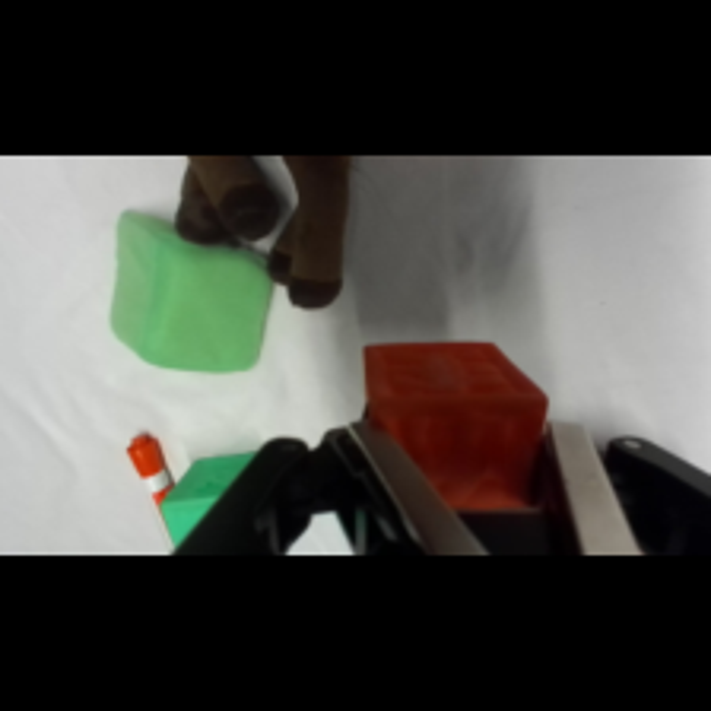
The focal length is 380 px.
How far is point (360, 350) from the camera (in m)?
0.254
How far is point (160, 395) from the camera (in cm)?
27.1
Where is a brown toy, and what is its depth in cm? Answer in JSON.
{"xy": [226, 198], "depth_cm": 17.7}
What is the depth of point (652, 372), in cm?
24.8
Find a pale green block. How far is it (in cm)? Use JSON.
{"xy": [179, 306], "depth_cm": 20.8}
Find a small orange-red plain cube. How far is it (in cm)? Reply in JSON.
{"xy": [493, 433], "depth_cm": 11.0}
